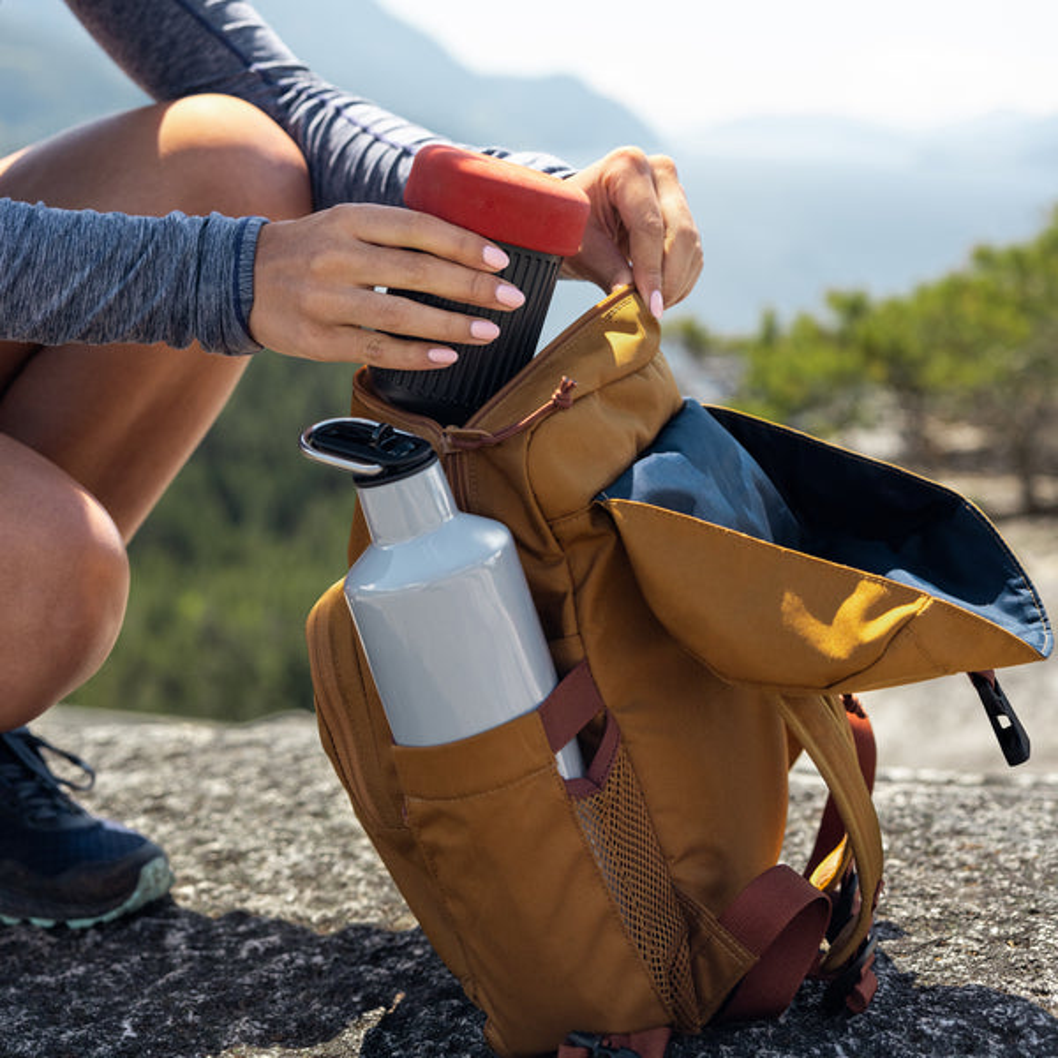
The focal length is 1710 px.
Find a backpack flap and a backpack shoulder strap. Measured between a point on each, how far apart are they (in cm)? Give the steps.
Backpack flap: at (815, 561), depth ≈ 95.6 cm
Backpack shoulder strap: at (850, 808), depth ≈ 99.0 cm
Difference across the image ≈ 14.6 cm
Depth difference = 99.0 - 95.6 = 3.4 cm
Straight-line distance = sqrt(difference across the image^2 + depth difference^2) = sqrt(14.6^2 + 3.4^2) = 15.0 cm
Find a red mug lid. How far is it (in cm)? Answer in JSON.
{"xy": [498, 200], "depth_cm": 94.7}
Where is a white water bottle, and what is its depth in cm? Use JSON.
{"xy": [436, 595], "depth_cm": 92.7}
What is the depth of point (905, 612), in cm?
93.5
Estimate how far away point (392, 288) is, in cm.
95.7
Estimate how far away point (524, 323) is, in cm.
101.4
